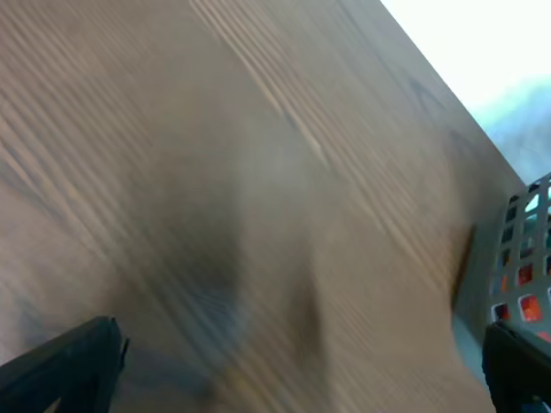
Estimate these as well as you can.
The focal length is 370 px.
Q: What's the depth to pixel (373,295)?
A: Pixel (373,295) has a depth from the camera of 11.1 inches.
Q: How far back from the lens is pixel (247,244)?
A: From where the picture was taken, pixel (247,244) is about 9.4 inches away.
Q: Estimate how far pixel (373,295) lies from pixel (247,244) in the physical scene.
A: The segment joining pixel (247,244) and pixel (373,295) has a length of 4.4 inches.
Q: I need to know which of pixel (518,153) and pixel (86,236) is farther from the camera.
A: Of the two, pixel (518,153) and pixel (86,236), the farther is pixel (518,153).
Q: Can you estimate how far pixel (286,188) is from pixel (86,236)?
A: The segment joining pixel (86,236) and pixel (286,188) has a length of 5.4 inches.
Q: Give the depth of pixel (354,248) relative to the camera.
A: Relative to the camera, pixel (354,248) sits at a depth of 11.4 inches.
Q: What is the distance between the camera and pixel (361,306)?
A: From the lens, pixel (361,306) is about 10.6 inches away.
Q: what is distance of pixel (286,188) to the camera
A: Along the camera's viewing axis, pixel (286,188) is 10.9 inches out.
